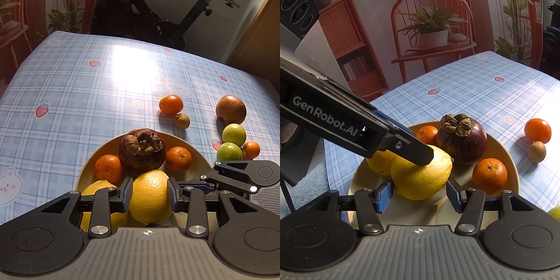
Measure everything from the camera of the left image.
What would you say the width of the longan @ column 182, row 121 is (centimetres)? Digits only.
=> 2.9
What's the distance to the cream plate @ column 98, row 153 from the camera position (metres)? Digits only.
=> 0.202
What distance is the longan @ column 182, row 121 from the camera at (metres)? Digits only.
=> 0.267
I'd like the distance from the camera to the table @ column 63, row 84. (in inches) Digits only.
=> 10.7
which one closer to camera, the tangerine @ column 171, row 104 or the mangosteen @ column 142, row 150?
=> mangosteen
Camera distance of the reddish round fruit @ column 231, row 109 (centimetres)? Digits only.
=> 28.5
